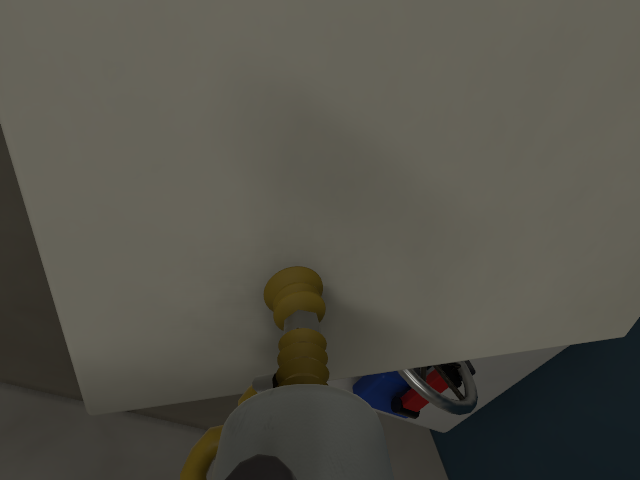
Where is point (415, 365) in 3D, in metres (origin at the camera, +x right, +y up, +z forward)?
(0.055, -0.072, 0.171)

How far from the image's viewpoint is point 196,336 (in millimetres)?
120

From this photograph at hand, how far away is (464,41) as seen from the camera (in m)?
0.097

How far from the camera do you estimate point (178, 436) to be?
2.004 meters

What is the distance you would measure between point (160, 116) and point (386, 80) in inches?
2.72

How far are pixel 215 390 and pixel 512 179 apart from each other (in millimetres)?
162

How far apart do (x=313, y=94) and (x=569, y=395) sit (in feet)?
3.454

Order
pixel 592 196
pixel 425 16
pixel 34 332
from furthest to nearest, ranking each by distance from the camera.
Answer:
pixel 34 332
pixel 592 196
pixel 425 16

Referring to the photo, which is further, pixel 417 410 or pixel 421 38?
pixel 417 410

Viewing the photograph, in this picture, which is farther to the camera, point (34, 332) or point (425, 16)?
point (34, 332)

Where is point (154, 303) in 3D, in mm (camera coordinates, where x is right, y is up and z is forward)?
(-60, -23, 109)

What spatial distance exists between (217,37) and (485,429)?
3.870 ft

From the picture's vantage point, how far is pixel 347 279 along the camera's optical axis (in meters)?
0.128

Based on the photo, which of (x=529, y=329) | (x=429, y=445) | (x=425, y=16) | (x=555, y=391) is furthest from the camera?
(x=429, y=445)

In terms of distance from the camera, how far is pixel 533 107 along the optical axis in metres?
0.115

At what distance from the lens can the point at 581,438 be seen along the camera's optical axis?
0.725 meters

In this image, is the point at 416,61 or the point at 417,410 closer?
the point at 416,61

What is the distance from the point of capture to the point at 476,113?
11.0 cm

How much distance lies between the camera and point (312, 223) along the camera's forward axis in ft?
0.366

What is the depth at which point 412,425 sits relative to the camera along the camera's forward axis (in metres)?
1.510

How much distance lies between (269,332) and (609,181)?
0.584ft

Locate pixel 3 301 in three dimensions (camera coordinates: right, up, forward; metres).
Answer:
(-1.534, -0.298, 1.444)

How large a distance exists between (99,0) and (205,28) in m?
0.023
